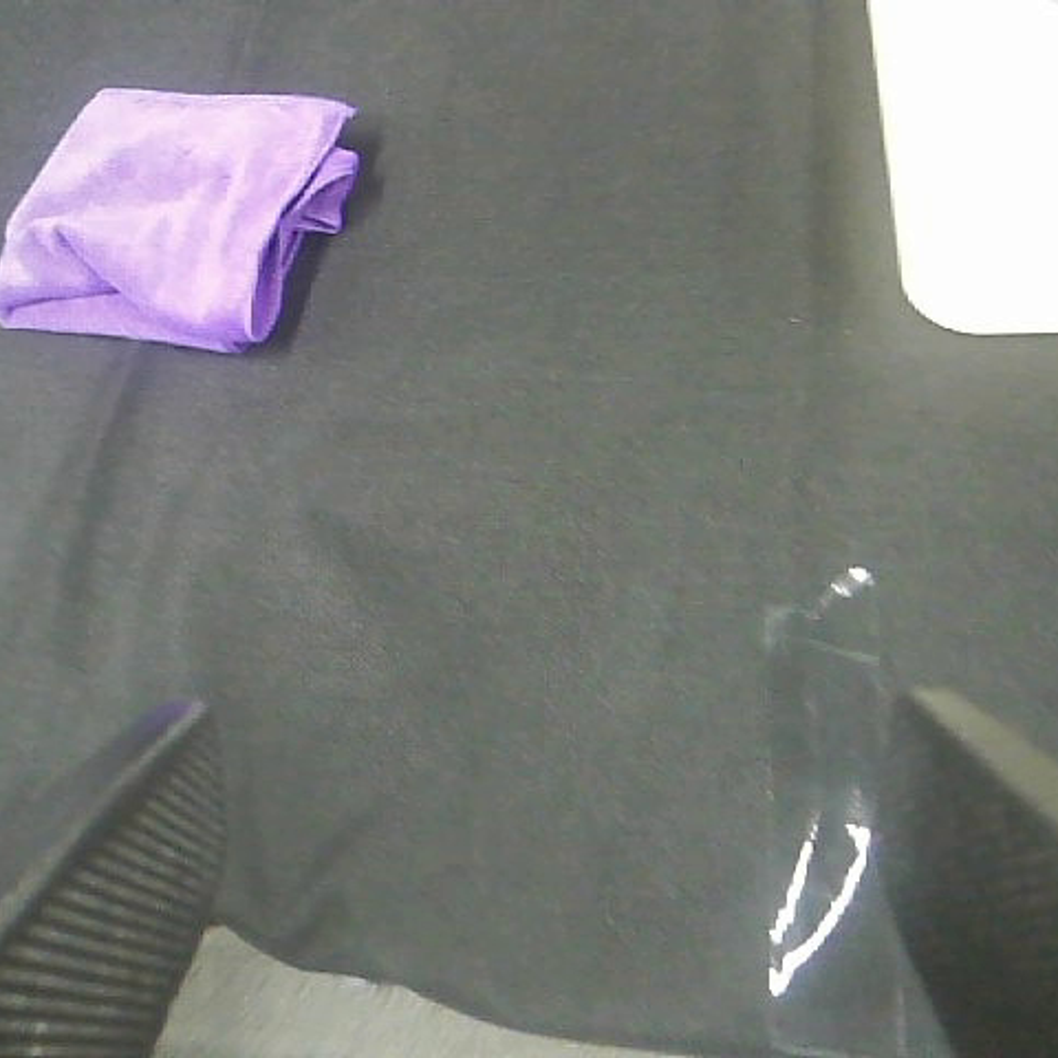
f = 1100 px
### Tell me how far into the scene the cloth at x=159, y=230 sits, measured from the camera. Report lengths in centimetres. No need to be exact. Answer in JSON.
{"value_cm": 56}

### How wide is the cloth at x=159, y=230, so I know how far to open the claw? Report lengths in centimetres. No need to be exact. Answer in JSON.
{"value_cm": 16}

